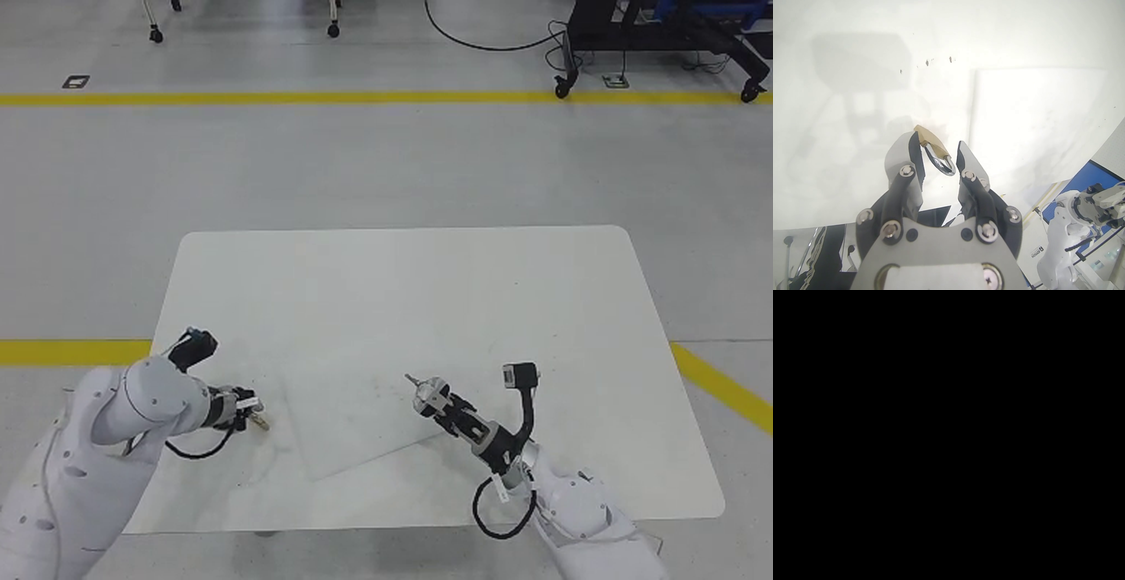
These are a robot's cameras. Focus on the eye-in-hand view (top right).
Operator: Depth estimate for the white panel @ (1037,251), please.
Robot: about 103.3 inches
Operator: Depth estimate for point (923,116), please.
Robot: about 5.7 inches
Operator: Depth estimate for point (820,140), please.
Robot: about 4.8 inches
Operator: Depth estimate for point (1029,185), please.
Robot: about 15.9 inches
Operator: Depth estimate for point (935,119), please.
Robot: about 6.0 inches
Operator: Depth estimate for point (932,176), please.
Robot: about 8.2 inches
